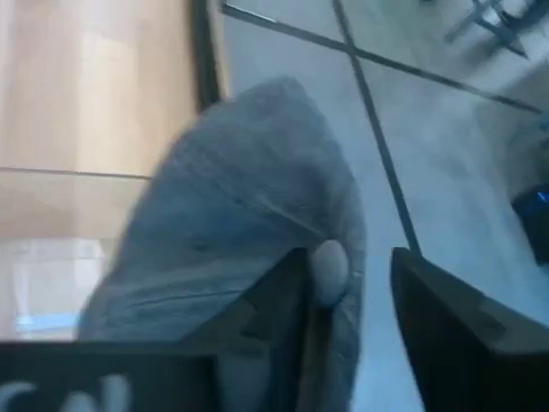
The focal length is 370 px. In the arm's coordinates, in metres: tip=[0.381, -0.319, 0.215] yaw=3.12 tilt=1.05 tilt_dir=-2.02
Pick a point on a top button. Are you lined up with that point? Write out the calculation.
Top button: pixel (329, 267)
Spot straight below the gripper: (147, 363)
Error right in the image ≈ -0.017 m, after correcting for the viewing angle (in raw pixels, the point is right of the landing spot)
Error up in the image ≈ -0.007 m, after correcting for the viewing angle (in raw pixels, the point is above the landing spot)
Image right, in the arm's axes = (cos(yaw), sin(yaw)) = (cos(3.12), sin(3.12)) = (-1.000, 0.022)
Image up, in the arm's axes = (-sin(yaw), cos(yaw)) = (-0.022, -1.000)
Move = error right · image right + error up · image up = -0.017 · (-1.000, 0.022) + (-0.007) · (-0.022, -1.000) = (0.017, 0.007) m
Target = tip + move = (0.381, -0.319) + (0.017, 0.007) = (0.398, -0.312) m
Length of the move = √(0.017² + 0.007²) = 0.018 m
Lined up (within 0.02 m)? 0.018 < 0.02, so yes
